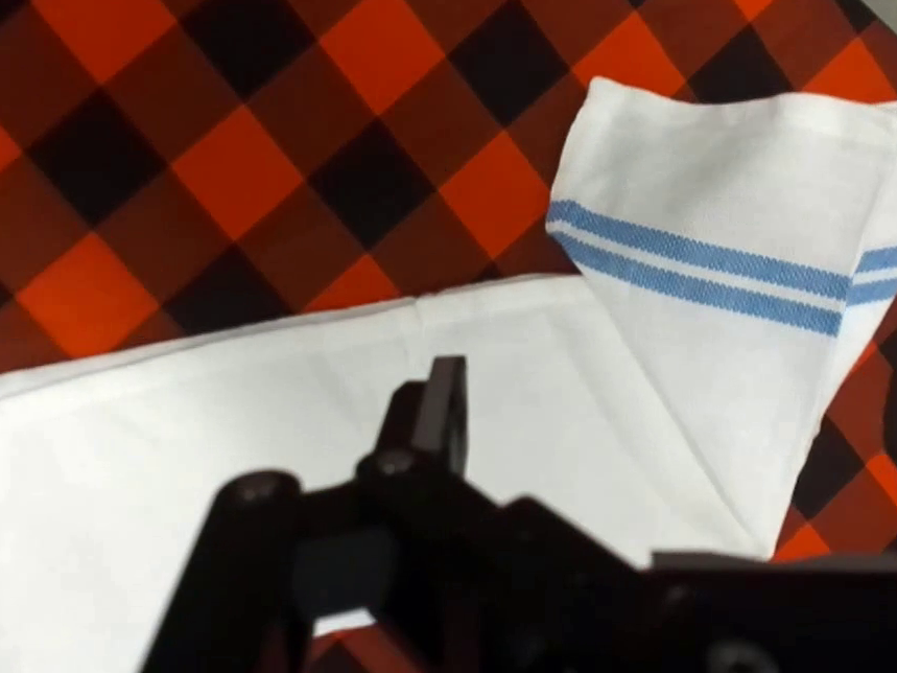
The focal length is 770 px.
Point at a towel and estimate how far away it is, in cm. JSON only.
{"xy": [744, 216], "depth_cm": 30.6}
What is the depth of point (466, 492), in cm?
11.0
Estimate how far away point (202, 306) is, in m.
0.326
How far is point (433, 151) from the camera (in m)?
0.336
